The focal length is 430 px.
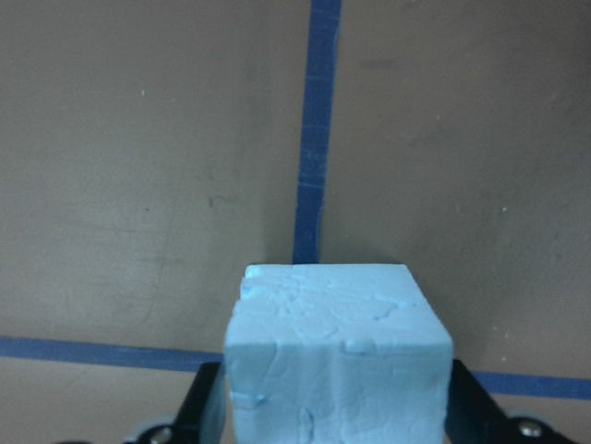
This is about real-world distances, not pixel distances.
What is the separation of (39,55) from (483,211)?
0.167m

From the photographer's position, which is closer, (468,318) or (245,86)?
(245,86)

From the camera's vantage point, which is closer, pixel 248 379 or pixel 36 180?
pixel 248 379

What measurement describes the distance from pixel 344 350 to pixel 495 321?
91 mm

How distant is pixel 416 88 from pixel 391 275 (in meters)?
0.066

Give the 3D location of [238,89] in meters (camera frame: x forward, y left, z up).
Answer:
(0.149, 0.020, 0.046)

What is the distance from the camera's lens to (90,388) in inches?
7.22

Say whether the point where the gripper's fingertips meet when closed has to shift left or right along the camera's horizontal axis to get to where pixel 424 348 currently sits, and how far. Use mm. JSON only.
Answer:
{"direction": "right", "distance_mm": 20}

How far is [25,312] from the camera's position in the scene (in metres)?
0.174

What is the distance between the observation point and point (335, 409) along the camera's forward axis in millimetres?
113

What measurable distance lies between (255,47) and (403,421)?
124 mm

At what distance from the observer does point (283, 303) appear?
131mm

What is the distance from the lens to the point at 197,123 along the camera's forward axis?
0.501ft

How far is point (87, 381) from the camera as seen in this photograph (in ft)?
0.598

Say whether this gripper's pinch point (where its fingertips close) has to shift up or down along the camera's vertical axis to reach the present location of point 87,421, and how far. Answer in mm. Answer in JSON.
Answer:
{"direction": "down", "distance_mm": 30}

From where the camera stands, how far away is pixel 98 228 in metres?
0.164

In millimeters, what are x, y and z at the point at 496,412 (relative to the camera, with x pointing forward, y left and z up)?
(114, -53, -51)

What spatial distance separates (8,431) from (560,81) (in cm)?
26.5

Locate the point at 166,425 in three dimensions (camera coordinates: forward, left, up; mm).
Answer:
(111, 34, -53)

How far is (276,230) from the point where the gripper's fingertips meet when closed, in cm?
5.8

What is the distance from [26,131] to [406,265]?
0.489ft

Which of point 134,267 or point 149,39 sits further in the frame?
point 134,267

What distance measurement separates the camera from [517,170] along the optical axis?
15.5cm

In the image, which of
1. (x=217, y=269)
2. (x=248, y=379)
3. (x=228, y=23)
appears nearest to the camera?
(x=248, y=379)

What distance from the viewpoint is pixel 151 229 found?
0.537ft

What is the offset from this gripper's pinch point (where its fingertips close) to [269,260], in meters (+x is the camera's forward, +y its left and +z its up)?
(0.006, 0.023, 0.043)

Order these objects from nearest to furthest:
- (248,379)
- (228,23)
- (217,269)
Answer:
(248,379) < (228,23) < (217,269)
